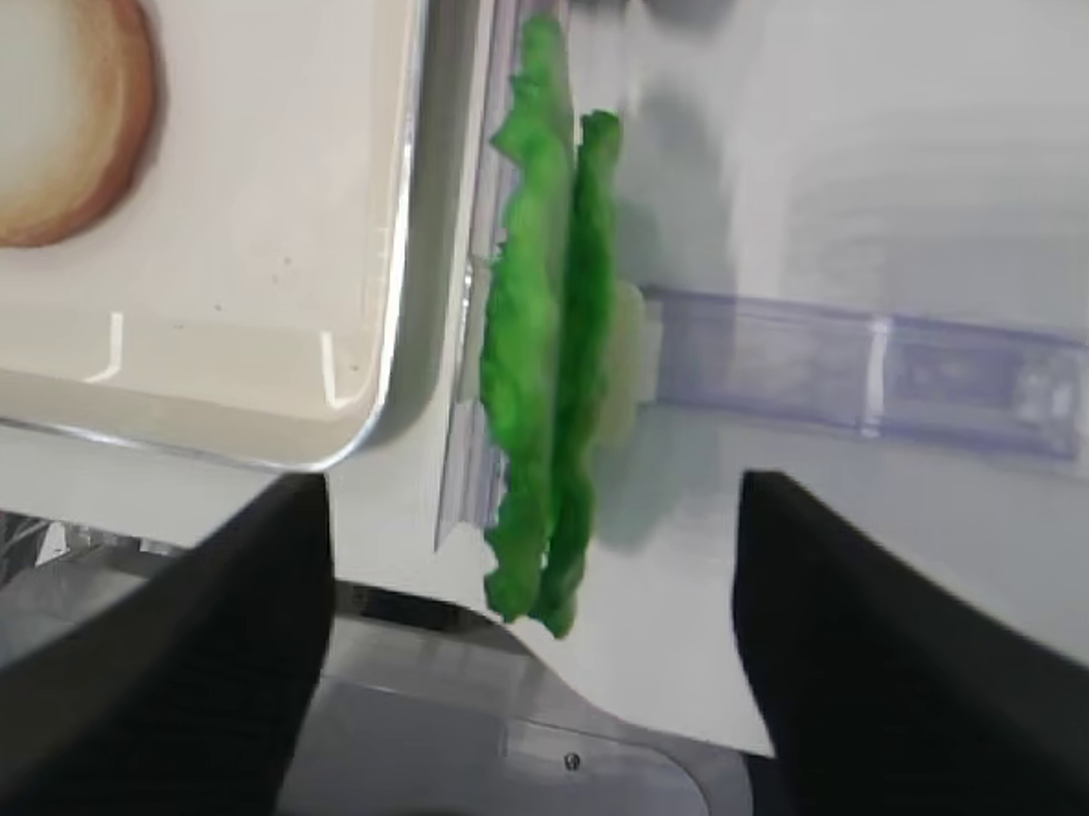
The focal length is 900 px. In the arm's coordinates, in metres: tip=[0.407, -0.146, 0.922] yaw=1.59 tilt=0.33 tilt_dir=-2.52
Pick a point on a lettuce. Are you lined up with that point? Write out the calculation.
Lettuce: at (549, 329)
Going straight down, the gripper lands at: (561, 482)
Error right in the picture: about -0.002 m
Error up in the picture: about 0.026 m
Picture right, in the arm's axes = (cos(yaw), sin(yaw)) = (cos(1.59), sin(1.59)) = (-0.019, 1.000)
Picture up, in the arm's axes = (-sin(yaw), cos(yaw)) = (-1.000, -0.019)
Move = error right * picture right + error up * picture up = -0.002 * (-0.019, 1.000) + 0.026 * (-1.000, -0.019) = (-0.026, -0.002) m
New position = tip + move = (0.407, -0.146) + (-0.026, -0.002) = (0.381, -0.148) m
Length of the move = sqrt((-0.026)^2 + (-0.002)^2) = 0.026 m
Lined up (within 0.02 m)? 0.026 >= 0.02, so no
